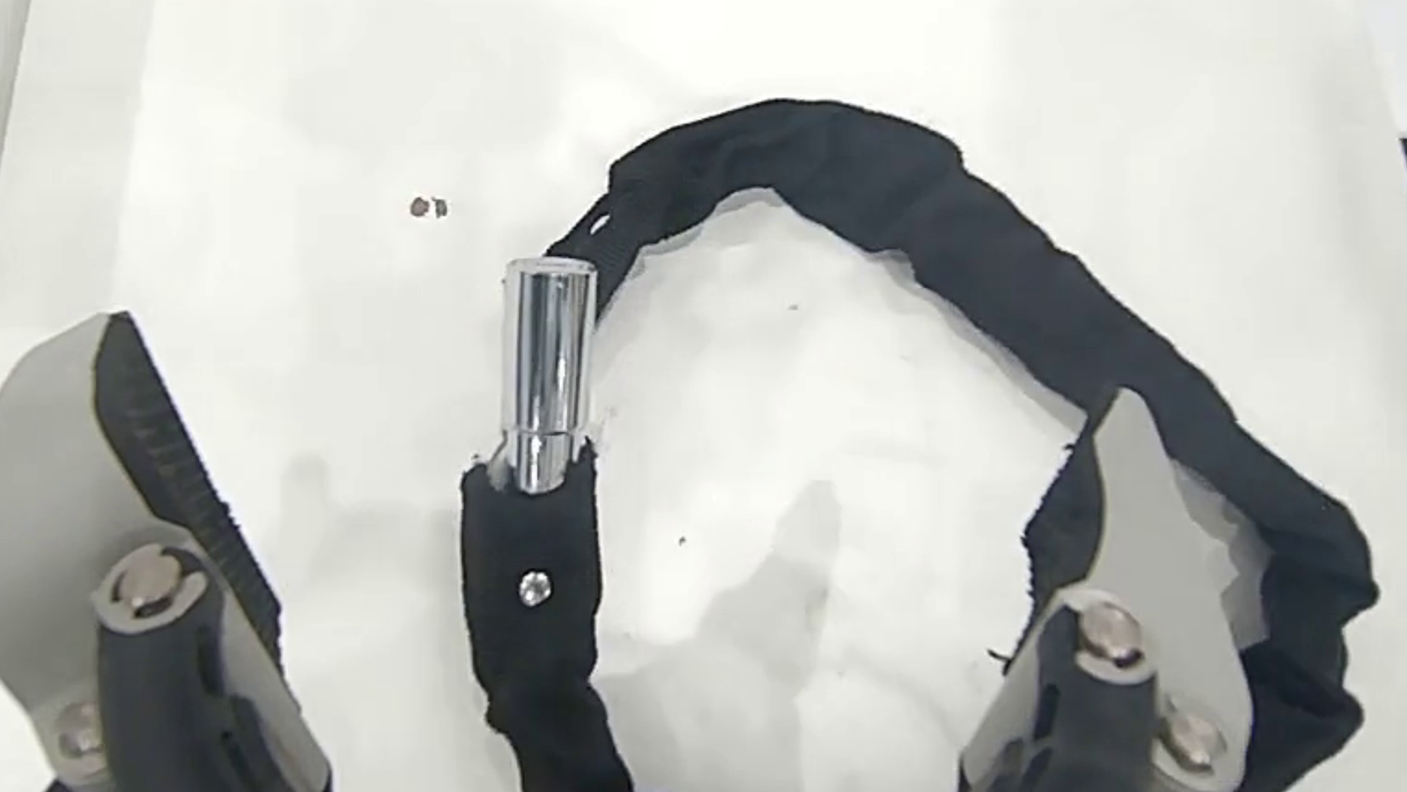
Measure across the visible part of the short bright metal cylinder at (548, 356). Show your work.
True span ≈ 4.9 cm
Edges: (544, 492), (552, 256)
Span in pixels = √((552 − 544)² + (492 − 256)²) = 236 px
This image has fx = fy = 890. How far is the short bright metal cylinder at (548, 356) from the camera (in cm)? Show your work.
Depth = focal length × true span ÷ span in pixels = 890 × 4.9 ÷ 236 = 18.5 cm
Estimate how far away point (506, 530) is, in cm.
18.5
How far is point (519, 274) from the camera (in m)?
0.178
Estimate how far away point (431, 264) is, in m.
0.220
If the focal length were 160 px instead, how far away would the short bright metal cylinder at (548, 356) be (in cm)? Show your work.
Depth = focal length × true span ÷ span in pixels = 160 × 4.9 ÷ 236 = 3.3 cm
